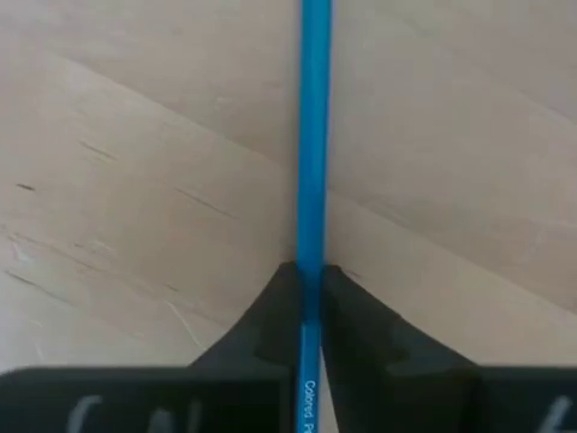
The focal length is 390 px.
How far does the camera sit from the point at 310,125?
0.276 feet

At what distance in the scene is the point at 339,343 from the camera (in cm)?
8.2

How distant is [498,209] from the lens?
9.5cm

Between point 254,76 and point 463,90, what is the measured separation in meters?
0.047

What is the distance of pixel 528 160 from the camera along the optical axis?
0.093 meters

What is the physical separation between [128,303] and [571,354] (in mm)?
114

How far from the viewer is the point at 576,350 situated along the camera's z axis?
10.5 cm

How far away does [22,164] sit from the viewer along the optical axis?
0.266 ft

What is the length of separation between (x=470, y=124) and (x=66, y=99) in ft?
0.289

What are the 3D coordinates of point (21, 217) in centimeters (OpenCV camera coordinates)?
(-5.8, 0.0, 8.3)

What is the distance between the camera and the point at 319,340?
0.312ft

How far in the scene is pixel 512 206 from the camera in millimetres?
95

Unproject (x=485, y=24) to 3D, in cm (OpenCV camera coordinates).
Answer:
(4.3, -4.2, 8.6)

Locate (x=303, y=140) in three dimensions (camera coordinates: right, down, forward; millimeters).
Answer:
(3, -16, 85)

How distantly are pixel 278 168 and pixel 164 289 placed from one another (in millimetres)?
38

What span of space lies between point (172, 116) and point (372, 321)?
2.24 inches

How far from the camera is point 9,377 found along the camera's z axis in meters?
0.035

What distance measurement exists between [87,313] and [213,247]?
0.033 meters
